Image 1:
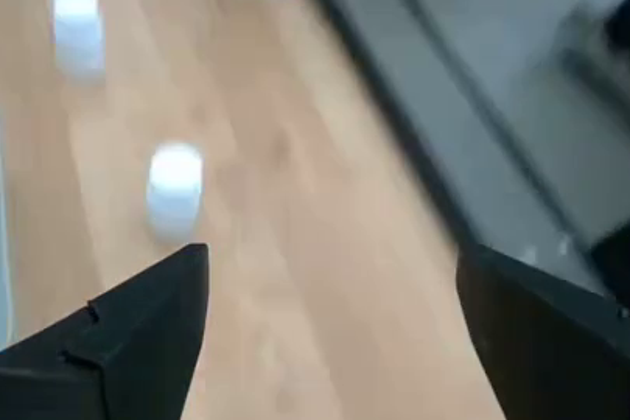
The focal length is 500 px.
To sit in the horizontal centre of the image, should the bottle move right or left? Right.
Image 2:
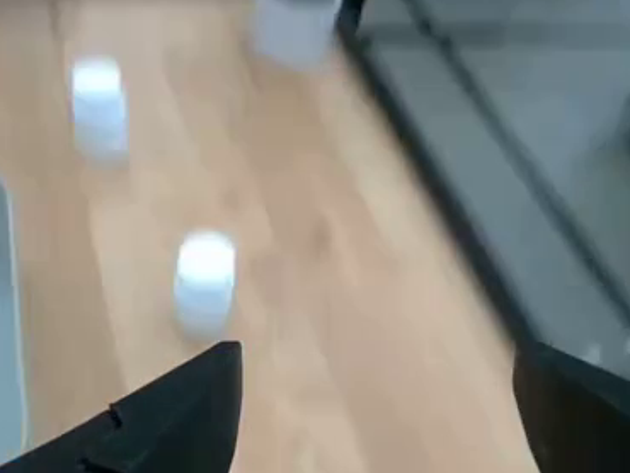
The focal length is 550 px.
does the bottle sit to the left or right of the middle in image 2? Left.
